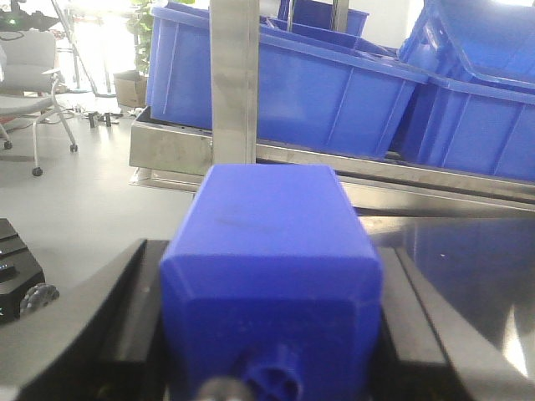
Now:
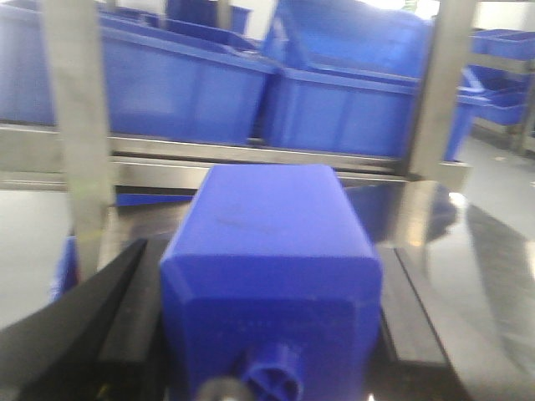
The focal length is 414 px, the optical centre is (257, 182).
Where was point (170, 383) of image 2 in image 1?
on the gripper
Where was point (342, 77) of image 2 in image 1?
[512, 90]
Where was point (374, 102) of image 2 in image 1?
out of view
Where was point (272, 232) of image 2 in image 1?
moved
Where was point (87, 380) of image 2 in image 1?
on the gripper
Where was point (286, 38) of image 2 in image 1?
[440, 45]
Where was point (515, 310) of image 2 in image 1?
out of view
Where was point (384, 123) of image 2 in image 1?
out of view
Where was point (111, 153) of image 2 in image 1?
[255, 159]
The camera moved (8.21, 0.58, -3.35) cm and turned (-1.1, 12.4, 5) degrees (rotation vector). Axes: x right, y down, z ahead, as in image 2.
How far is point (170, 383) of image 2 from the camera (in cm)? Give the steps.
In image 1: it moves with the camera, so can't triangulate
Estimated depth ≈ 8.8 cm
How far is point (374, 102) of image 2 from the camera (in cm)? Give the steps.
In image 1: out of view, so can't triangulate
Estimated depth ≈ 80.6 cm
